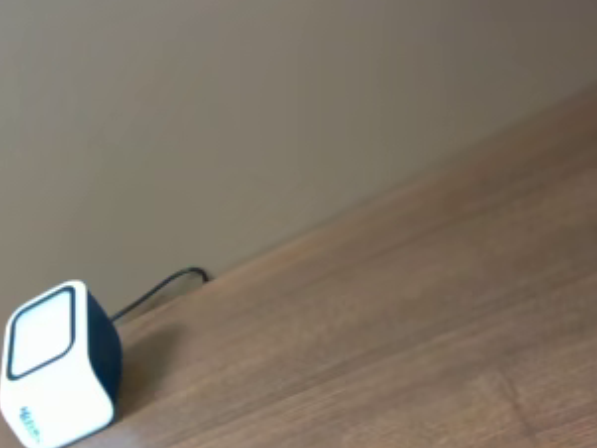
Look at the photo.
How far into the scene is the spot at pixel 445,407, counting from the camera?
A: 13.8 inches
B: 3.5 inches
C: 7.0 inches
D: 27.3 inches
A
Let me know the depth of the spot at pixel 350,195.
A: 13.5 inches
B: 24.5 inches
B
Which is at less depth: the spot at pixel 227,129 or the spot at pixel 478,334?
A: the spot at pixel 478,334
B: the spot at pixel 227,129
A
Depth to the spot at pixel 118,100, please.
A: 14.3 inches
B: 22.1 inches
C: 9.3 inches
B
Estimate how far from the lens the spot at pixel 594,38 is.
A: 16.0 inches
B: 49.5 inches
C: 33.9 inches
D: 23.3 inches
D
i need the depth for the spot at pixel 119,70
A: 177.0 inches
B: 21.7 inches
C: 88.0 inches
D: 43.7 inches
B
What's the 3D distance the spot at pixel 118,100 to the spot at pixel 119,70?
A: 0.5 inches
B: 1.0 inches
B
